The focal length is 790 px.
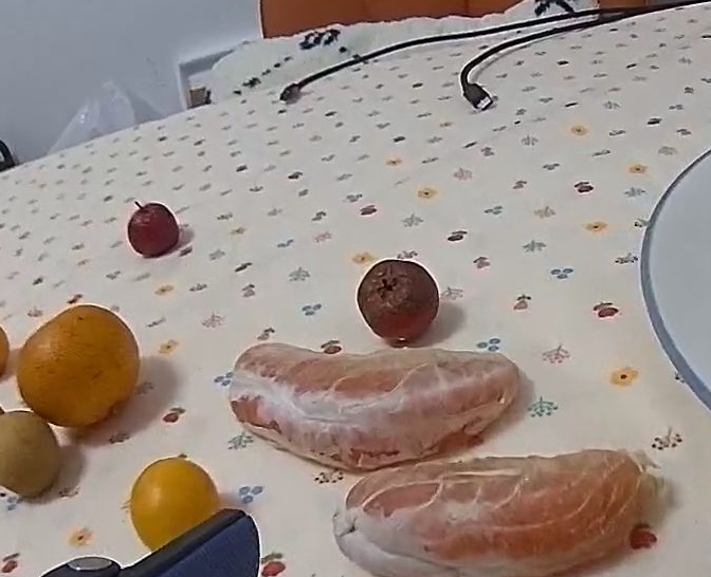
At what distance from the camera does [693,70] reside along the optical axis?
0.39m

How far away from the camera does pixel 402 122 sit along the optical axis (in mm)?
428

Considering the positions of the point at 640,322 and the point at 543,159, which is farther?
the point at 543,159

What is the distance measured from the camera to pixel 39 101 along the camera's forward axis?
6.008 feet

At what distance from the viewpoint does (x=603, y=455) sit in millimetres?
168

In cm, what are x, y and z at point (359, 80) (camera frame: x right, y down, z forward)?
(0.0, -13.9, 52.0)

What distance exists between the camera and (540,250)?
277 millimetres

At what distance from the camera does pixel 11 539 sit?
0.22 meters

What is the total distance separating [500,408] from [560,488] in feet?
0.16

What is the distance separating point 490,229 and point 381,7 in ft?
2.36

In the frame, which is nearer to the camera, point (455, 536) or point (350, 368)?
point (455, 536)

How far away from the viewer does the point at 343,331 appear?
26.8 cm

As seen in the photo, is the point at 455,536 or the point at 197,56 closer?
the point at 455,536

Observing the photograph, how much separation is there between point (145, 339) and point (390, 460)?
0.14m

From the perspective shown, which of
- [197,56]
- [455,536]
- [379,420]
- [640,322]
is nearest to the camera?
[455,536]

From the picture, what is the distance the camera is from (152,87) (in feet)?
5.94

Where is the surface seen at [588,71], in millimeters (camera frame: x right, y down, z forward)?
(130, -126, 426)

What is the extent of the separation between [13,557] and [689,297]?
0.21 metres

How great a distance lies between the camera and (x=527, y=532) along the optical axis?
0.15 metres

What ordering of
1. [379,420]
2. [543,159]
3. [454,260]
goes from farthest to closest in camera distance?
[543,159]
[454,260]
[379,420]

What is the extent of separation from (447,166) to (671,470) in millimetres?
204

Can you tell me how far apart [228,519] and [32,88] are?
194.2 centimetres

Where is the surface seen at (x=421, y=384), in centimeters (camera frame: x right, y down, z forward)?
(1.7, 2.4, 20.2)
